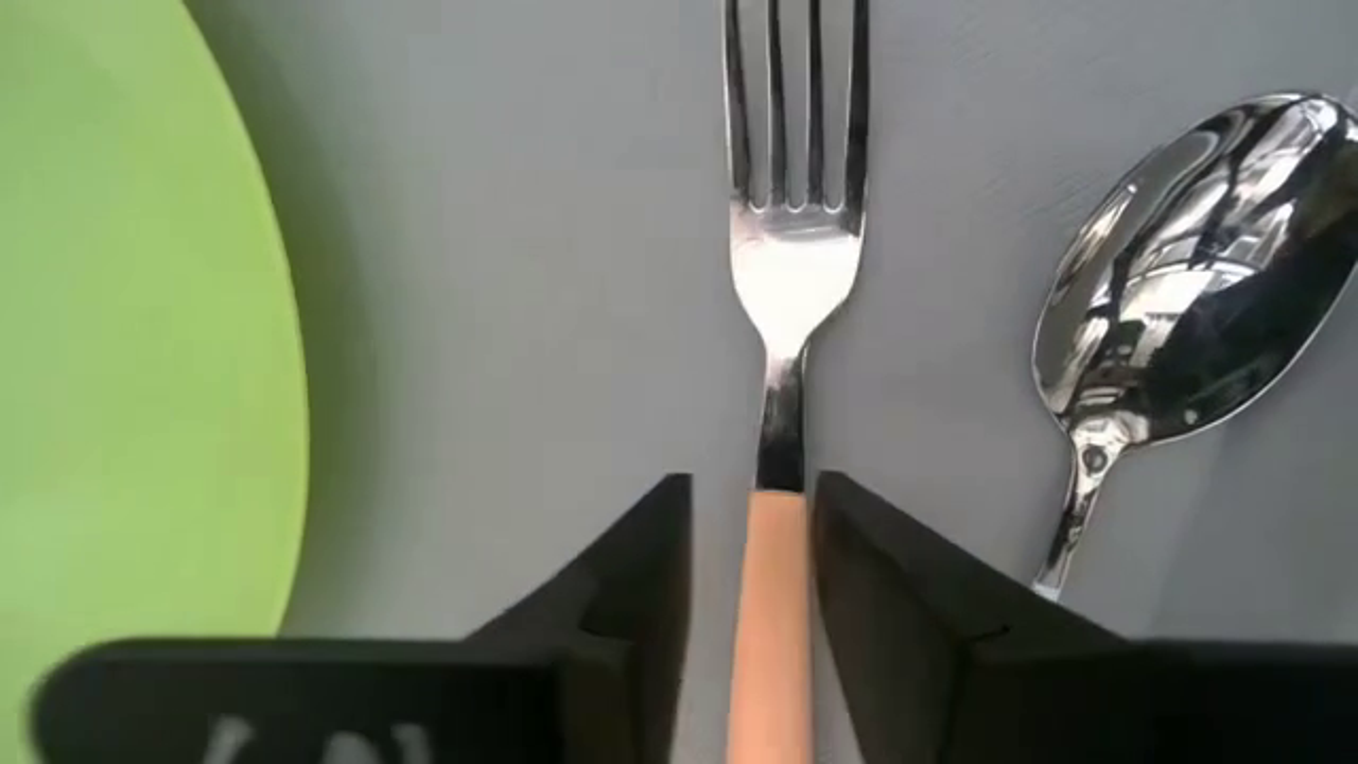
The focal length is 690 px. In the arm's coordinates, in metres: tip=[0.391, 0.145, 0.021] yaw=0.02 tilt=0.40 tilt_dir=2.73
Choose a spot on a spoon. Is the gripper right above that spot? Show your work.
Spoon: pixel (1189, 234)
Spot straight below the gripper: (782, 460)
Gap right in the picture ≈ 0.062 m
Gap up in the picture ≈ 0.042 m
Picture right, in the arm's axes = (cos(yaw), sin(yaw)) = (cos(0.02), sin(0.02)) = (1.000, 0.020)
Picture up, in the arm's axes = (-sin(yaw), cos(yaw)) = (-0.020, 1.000)
Move = gap right * picture right + gap up * picture up = 0.062 * (1.000, 0.020) + 0.042 * (-0.020, 1.000) = (0.061, 0.043) m
Goal = tip + move = (0.391, 0.145) + (0.061, 0.043) = (0.452, 0.188) m
Distance to move = sqrt(0.061^2 + 0.043^2) = 0.075 m
Lined up (within 0.02 m)? 0.075 >= 0.02, so no
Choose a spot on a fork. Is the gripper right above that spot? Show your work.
Fork: pixel (792, 234)
Spot straight below the gripper: (782, 460)
Gap right in the picture ≈ -0.001 m
Gap up in the picture ≈ 0.042 m
Picture right, in the arm's axes = (cos(yaw), sin(yaw)) = (cos(0.02), sin(0.02)) = (1.000, 0.020)
Picture up, in the arm's axes = (-sin(yaw), cos(yaw)) = (-0.020, 1.000)
Move = gap right * picture right + gap up * picture up = -0.001 * (1.000, 0.020) + 0.042 * (-0.020, 1.000) = (-0.002, 0.042) m
Goal = tip + move = (0.391, 0.145) + (-0.002, 0.042) = (0.389, 0.187) m
Distance to move = sqrt((-0.002)^2 + 0.042^2) = 0.042 m
Lined up (within 0.02 m)? 0.042 >= 0.02, so no
